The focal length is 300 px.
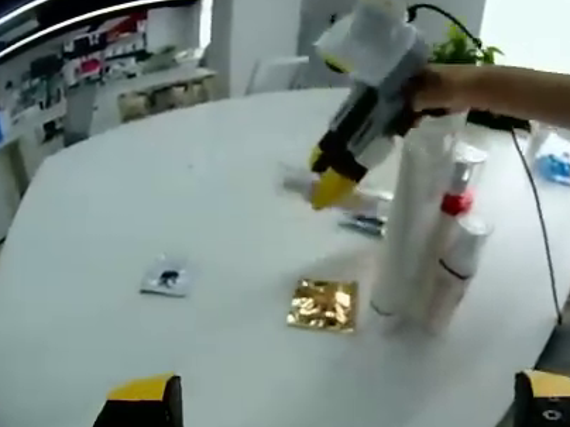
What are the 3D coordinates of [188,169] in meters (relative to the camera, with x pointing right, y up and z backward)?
(-0.185, 0.085, -0.547)

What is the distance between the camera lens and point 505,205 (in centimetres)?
44.3

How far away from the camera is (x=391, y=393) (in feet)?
0.64

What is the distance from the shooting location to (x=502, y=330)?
22.9cm

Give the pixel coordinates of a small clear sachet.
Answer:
(165, 278)

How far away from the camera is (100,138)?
31.90 inches

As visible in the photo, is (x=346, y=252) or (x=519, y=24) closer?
(x=346, y=252)

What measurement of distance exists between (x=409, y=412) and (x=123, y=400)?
0.20m

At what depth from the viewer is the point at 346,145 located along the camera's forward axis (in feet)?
0.86

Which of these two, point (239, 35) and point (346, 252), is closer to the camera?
point (346, 252)

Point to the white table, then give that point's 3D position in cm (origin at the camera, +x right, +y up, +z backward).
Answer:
(210, 255), at (-8.8, -4.8, -34.4)

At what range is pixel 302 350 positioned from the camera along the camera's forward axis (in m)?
0.24

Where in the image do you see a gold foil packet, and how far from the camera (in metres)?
[323,303], 0.279 metres

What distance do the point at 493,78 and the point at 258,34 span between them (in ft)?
8.77

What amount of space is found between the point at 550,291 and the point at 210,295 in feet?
1.38

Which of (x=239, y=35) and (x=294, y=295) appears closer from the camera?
(x=294, y=295)

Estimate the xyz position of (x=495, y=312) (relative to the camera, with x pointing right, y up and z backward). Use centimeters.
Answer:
(22.5, -10.3, -25.0)

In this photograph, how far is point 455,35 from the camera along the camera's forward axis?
0.81 meters

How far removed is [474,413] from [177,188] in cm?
50.9

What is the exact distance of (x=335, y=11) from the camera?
252.7 centimetres
